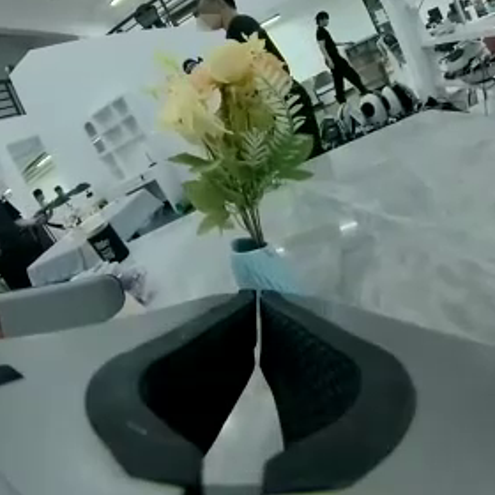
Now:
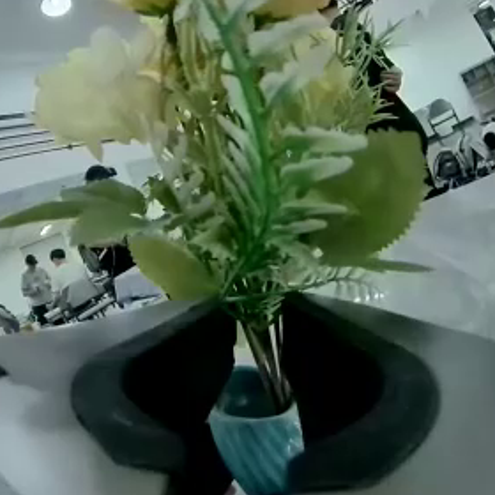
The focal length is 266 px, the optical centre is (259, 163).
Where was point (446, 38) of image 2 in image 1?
[333, 13]
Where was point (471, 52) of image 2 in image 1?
[355, 29]
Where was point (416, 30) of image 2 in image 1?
[305, 6]
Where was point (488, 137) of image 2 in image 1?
[365, 106]
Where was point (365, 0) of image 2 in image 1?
out of view
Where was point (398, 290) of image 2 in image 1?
[297, 215]
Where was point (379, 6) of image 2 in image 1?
out of view
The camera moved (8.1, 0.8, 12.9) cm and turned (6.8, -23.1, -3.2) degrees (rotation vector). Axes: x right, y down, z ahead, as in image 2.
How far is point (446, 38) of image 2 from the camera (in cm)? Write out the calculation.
In image 1: (333, 13)
Lens distortion: too large to triangulate
Estimated depth ≈ 391.4 cm
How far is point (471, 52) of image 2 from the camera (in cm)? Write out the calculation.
In image 1: (355, 29)
Lens distortion: too large to triangulate
Estimated depth ≈ 374.8 cm
